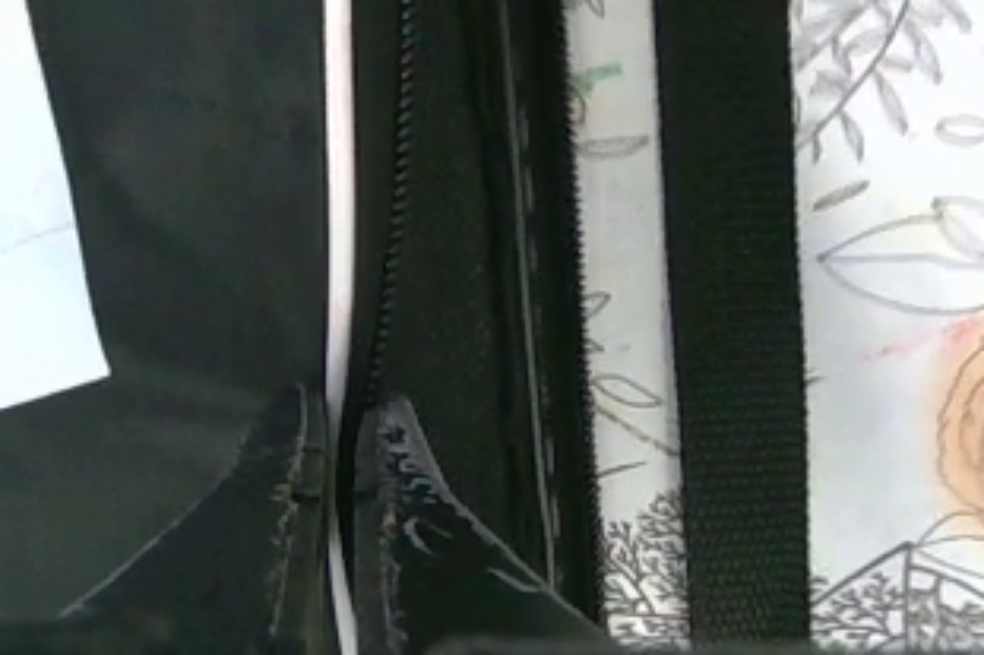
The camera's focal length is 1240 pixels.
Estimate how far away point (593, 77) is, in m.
0.183
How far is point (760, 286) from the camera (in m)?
0.182
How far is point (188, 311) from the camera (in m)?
0.182
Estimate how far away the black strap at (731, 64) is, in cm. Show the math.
Real size ~ 1.8 cm
Edges: (660, 68), (790, 62)
Size in the image = sqrt((790 - 660)**2 + (68 - 62)**2) = 130 px
Depth = focal length * real size / size in the image = 1240 * 1.8 / 130 = 17.2 cm
